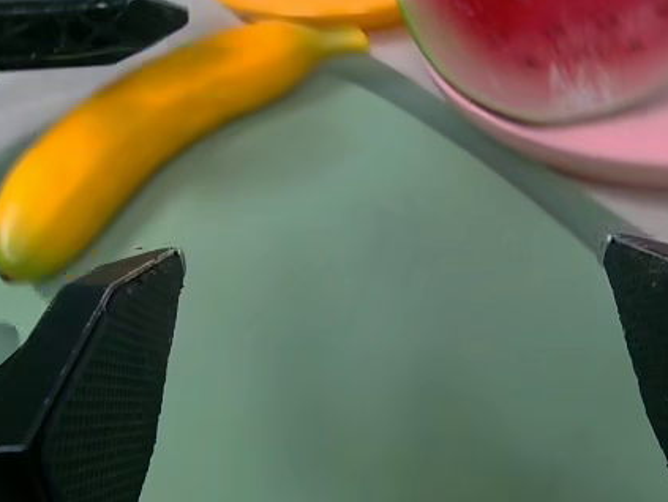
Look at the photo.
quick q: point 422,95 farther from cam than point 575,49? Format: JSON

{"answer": true}

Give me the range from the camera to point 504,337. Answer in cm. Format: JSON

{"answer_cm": 19.3}

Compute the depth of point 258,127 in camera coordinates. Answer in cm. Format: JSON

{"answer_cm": 29.1}

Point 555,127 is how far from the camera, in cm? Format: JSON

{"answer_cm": 25.6}

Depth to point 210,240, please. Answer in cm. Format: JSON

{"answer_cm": 24.8}

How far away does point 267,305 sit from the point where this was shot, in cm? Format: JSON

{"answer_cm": 22.0}

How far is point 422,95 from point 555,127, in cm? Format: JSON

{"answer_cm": 6.4}

